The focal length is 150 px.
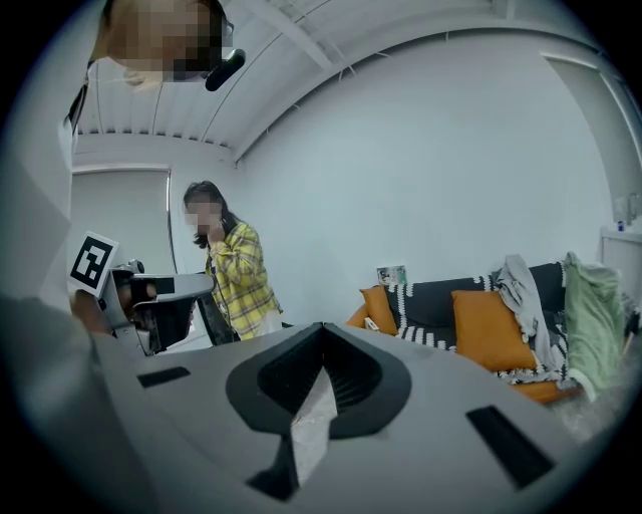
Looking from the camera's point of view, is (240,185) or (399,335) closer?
(399,335)

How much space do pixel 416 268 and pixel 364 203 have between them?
0.648 metres

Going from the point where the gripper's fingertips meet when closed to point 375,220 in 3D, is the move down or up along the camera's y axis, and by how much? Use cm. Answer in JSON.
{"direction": "up", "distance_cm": 29.7}

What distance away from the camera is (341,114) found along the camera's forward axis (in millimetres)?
1159

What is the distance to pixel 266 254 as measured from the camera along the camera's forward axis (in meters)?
2.028

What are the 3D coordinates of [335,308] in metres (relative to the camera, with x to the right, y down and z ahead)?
(0.129, 0.580, 1.472)

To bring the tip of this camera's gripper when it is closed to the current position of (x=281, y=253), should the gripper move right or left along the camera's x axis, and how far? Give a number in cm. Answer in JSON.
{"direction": "left", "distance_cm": 50.5}

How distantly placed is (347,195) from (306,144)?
0.796 meters

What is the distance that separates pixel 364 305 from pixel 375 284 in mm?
201

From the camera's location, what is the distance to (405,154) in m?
0.931

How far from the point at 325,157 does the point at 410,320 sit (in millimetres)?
1573

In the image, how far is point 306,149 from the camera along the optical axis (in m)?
1.438

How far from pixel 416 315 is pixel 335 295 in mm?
754

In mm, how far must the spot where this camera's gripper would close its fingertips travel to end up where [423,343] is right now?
1000

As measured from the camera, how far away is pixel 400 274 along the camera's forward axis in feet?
3.508

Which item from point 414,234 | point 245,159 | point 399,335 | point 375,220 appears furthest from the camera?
point 245,159

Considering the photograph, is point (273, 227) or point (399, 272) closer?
point (399, 272)

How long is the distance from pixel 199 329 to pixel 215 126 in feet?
8.983

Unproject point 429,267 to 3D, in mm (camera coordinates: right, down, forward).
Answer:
(764, 116, 948)

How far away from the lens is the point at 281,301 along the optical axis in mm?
1972

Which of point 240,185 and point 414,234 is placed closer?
point 414,234

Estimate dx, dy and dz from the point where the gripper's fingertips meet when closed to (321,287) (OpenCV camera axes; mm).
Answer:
(-6, 321, 1431)

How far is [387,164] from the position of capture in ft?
3.359

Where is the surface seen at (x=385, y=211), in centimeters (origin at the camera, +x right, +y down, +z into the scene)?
(48.1, -30.6, 109.1)

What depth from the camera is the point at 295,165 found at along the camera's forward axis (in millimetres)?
1550

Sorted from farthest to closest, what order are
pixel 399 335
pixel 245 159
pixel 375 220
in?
pixel 245 159, pixel 375 220, pixel 399 335

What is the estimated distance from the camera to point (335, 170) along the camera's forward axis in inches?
50.55
